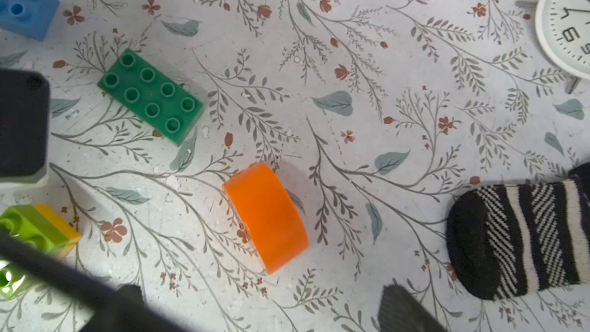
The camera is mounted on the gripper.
### Are my finger tips less than 6.9 inches off from the orange half-round?
Yes

